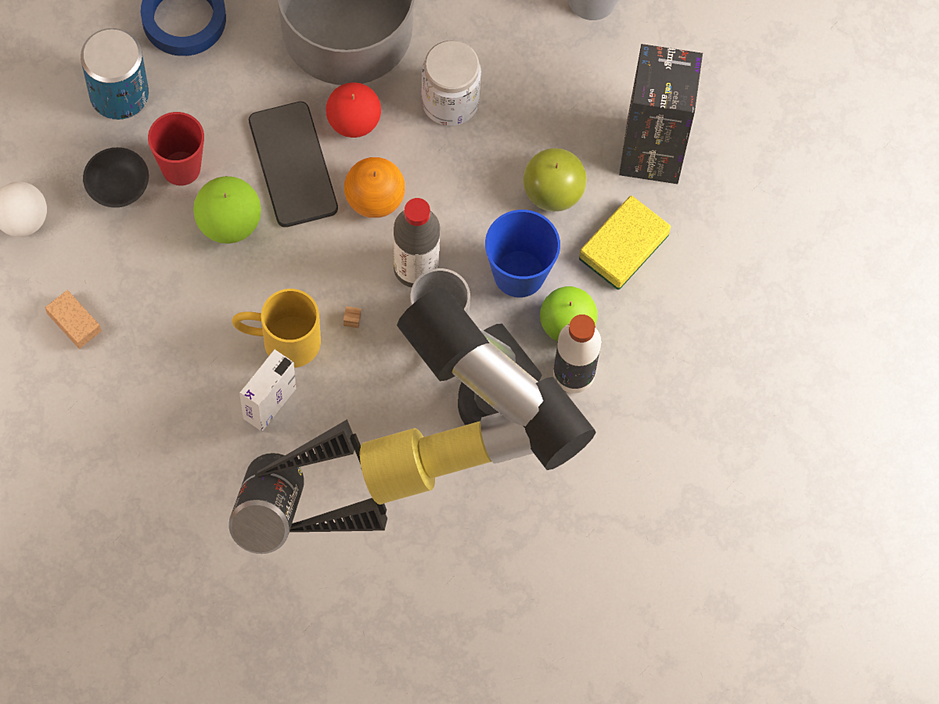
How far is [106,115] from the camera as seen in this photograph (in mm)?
3387

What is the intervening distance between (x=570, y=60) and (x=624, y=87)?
76 mm

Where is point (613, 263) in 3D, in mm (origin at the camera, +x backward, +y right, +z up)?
(-3317, 174, 108)

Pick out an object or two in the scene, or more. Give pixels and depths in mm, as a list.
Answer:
- box (660, 113): 3215 mm
- cup (178, 146): 3370 mm

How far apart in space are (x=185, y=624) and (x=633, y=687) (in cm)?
52.2

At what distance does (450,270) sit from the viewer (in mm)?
3252

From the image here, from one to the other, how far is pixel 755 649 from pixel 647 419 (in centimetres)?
30.6

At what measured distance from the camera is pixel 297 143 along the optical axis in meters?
3.384

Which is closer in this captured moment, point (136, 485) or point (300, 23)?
point (136, 485)

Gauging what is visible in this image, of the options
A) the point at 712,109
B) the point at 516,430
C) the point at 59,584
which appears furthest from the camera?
the point at 712,109

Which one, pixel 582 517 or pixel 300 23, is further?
pixel 300 23

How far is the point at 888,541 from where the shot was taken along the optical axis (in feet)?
10.589

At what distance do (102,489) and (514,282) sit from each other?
54.4cm

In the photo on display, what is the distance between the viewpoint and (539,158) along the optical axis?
3.324 meters

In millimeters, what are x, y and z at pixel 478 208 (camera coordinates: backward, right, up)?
(-3368, 11, 177)

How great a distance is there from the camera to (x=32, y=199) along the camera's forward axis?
329.1 centimetres

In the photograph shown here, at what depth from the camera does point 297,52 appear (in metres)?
3.394

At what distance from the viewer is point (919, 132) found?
11.227 ft
